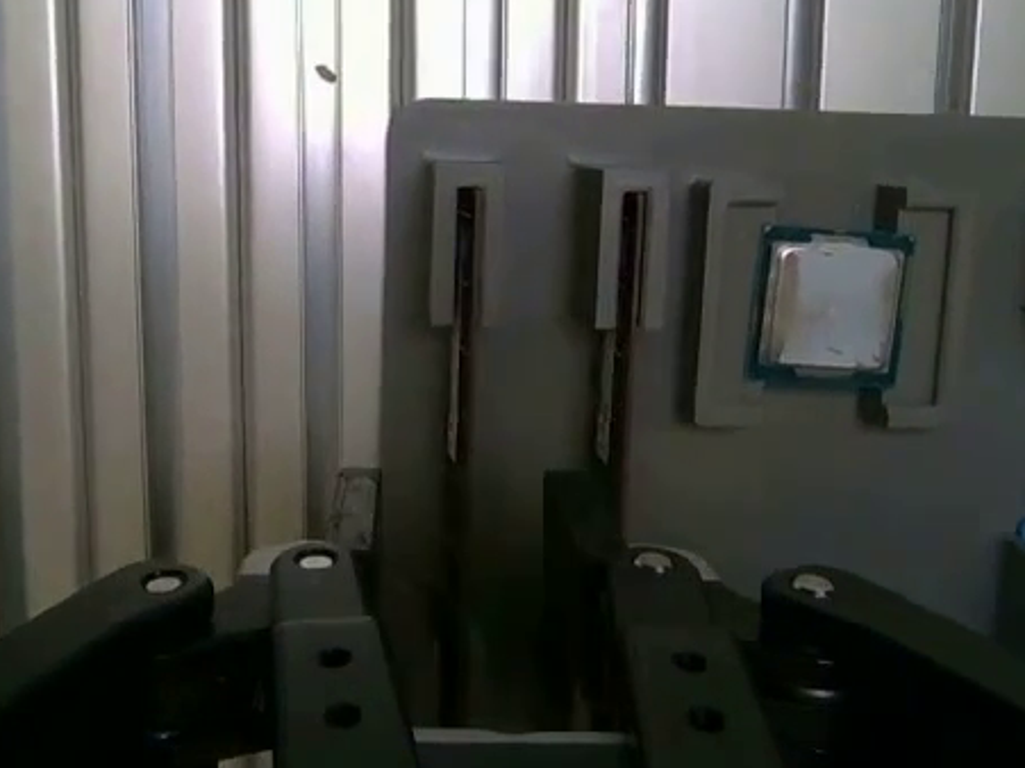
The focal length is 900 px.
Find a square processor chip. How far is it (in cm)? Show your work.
Pixel: (830, 285)
Edges: (823, 386), (837, 232)
Size in the image = √((837 - 823)² + (386 - 232)²) = 155 px
Physical size ≈ 3.7 cm
Depth = focal length · physical size / size in the image = 900 · 3.7 / 155 = 21.5 cm
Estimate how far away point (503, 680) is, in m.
0.223
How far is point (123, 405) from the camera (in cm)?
22.6
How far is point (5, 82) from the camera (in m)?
0.215
